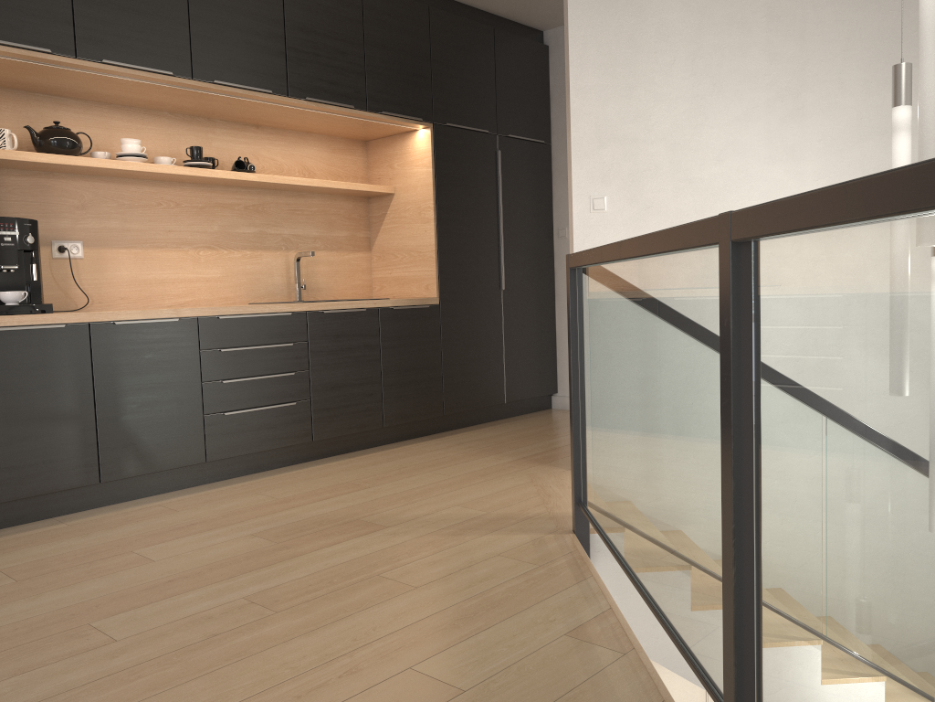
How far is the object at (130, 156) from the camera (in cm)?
396.3
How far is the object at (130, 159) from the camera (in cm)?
396.1
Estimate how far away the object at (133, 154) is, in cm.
395.9
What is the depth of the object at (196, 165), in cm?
423.9
